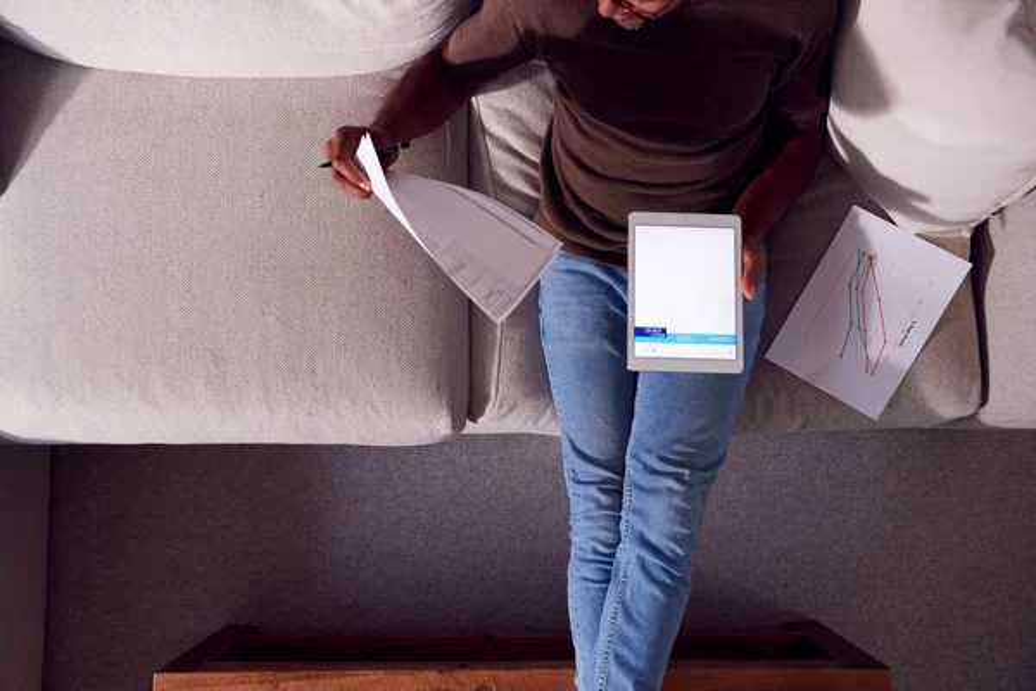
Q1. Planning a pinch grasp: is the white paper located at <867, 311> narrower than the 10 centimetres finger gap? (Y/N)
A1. N

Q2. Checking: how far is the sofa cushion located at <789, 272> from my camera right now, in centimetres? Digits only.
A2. 165.3

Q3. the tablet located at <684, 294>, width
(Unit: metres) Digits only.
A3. 0.163

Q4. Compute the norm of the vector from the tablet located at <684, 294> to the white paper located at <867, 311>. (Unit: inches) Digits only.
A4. 15.1

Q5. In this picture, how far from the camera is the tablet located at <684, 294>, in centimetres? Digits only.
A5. 143.9

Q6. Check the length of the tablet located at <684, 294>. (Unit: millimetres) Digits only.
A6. 230

